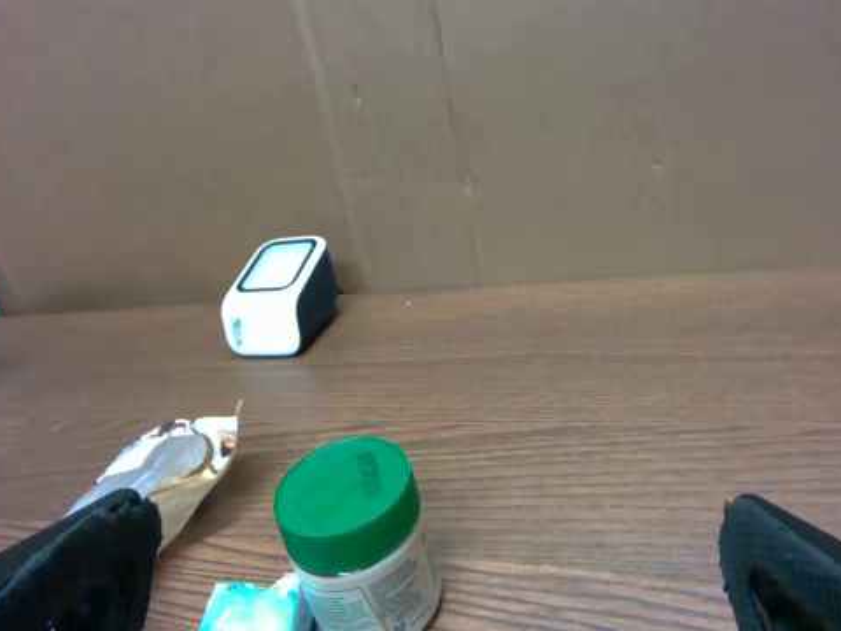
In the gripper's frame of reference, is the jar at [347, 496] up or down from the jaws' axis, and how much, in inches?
It's 4.4 inches down.
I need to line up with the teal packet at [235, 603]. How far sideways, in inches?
That's 4.2 inches to the left.
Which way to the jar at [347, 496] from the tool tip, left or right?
Left, no doubt.
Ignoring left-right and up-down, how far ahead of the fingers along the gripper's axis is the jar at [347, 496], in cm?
Around 12.7 centimetres to go.
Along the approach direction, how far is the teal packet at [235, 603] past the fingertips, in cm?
12.0 centimetres in the pointing direction.
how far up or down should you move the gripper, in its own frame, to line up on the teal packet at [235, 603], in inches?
Move 6.8 inches down.
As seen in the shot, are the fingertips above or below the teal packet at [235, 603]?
The fingertips appear above the teal packet at [235, 603] in the shot.
